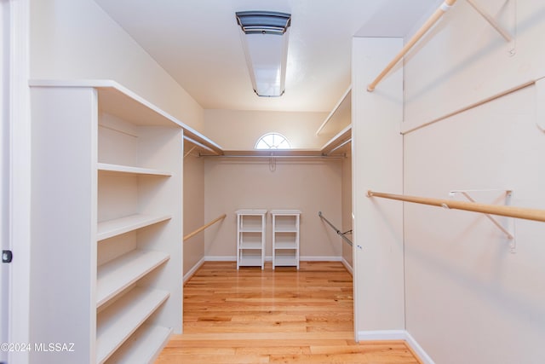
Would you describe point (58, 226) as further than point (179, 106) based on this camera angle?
No

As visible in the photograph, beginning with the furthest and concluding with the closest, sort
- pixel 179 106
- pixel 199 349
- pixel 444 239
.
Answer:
pixel 179 106, pixel 199 349, pixel 444 239

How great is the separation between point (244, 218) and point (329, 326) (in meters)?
1.94

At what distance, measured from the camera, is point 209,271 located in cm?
290

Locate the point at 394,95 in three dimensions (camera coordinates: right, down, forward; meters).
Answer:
(0.97, -0.69, 1.58)

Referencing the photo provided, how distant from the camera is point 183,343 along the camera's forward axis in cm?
155

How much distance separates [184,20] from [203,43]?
0.26 m

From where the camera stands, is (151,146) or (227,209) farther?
(227,209)

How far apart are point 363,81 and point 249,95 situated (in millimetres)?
1562

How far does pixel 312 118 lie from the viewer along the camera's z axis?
3307 millimetres

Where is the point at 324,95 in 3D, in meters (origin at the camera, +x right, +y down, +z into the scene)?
(0.69, -1.15, 2.62)

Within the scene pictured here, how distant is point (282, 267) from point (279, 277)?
34 centimetres

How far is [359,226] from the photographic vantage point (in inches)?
62.5

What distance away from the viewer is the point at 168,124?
1.58m

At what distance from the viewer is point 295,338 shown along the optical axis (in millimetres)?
1606

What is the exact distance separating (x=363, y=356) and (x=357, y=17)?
2.43 meters

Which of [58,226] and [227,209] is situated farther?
[227,209]

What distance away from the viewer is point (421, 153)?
4.58 ft

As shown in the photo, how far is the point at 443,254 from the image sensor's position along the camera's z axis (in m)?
1.21

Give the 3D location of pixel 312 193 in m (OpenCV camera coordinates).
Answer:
(0.66, 0.18, 3.30)

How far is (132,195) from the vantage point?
1576 mm

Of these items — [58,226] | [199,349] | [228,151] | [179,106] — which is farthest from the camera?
[228,151]

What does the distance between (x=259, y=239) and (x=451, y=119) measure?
2761 mm
